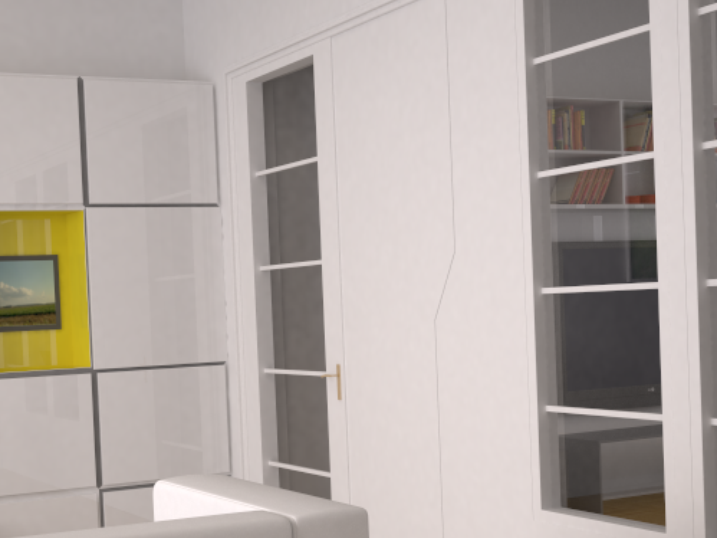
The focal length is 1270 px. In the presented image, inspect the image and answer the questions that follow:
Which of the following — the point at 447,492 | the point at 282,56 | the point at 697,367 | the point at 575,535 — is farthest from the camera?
the point at 282,56

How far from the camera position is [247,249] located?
643 centimetres

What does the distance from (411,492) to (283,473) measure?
59.8 inches

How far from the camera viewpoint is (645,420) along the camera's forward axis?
4111 millimetres

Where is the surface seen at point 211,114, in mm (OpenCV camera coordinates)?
(-771, -809, 6713)

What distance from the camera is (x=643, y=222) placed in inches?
162

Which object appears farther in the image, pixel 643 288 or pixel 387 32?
pixel 387 32

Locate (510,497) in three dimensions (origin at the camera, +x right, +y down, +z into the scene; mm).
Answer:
(551, 827, 4637)

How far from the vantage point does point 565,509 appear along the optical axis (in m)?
4.45

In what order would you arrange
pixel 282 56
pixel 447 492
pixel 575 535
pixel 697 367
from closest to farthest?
pixel 697 367 < pixel 575 535 < pixel 447 492 < pixel 282 56

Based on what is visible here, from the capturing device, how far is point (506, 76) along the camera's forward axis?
15.2 feet

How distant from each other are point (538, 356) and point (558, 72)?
97 cm

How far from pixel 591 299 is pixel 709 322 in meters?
0.52

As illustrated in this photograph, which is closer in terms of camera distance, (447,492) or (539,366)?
(539,366)

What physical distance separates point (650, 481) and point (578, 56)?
4.64 ft

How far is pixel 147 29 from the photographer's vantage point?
6.96 m

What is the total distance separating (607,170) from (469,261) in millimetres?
756

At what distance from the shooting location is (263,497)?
9.34 feet

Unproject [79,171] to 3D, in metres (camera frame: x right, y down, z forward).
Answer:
(-1.39, -0.49, 6.32)

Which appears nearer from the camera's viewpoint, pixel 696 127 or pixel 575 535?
pixel 696 127

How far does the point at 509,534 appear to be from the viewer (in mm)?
4646

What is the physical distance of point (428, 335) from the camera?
5068mm

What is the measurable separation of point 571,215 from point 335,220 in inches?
59.3
